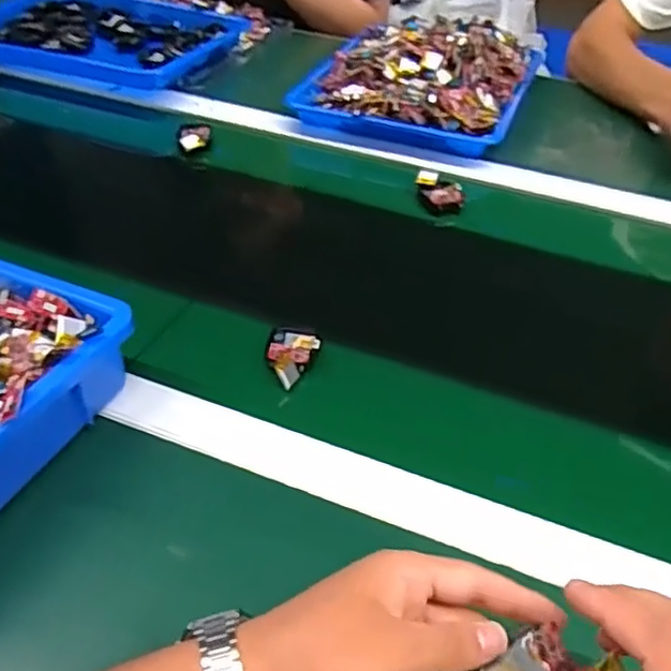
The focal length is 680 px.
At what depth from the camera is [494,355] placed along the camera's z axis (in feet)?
3.698

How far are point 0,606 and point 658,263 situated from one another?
0.721 m

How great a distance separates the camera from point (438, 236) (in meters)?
1.043

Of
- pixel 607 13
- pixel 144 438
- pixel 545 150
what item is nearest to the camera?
pixel 144 438

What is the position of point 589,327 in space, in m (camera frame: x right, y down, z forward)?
(0.407, -0.009, 1.091)

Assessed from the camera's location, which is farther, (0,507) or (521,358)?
(521,358)

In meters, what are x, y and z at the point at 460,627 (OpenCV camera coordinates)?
(0.055, 0.129, 0.282)

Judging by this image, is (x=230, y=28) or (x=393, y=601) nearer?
(x=393, y=601)

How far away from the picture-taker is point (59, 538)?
0.377 metres

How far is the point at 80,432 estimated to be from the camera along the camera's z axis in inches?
17.10

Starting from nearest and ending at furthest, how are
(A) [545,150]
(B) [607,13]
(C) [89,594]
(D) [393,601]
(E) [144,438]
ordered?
(D) [393,601], (C) [89,594], (E) [144,438], (A) [545,150], (B) [607,13]

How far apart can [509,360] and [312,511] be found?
789 mm

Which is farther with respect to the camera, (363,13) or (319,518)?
(363,13)

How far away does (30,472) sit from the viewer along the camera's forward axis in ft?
1.307

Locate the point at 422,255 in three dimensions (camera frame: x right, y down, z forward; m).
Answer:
(0.134, -0.117, 1.057)

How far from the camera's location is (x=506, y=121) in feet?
2.485

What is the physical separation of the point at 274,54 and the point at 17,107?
0.353 m

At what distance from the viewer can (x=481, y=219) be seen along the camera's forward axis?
0.726 meters

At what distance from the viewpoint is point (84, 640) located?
35.7 cm

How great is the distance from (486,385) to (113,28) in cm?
74.2

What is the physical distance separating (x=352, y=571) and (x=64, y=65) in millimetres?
782

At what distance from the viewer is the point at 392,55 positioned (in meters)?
0.851

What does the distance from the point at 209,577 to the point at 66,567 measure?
3.15 inches
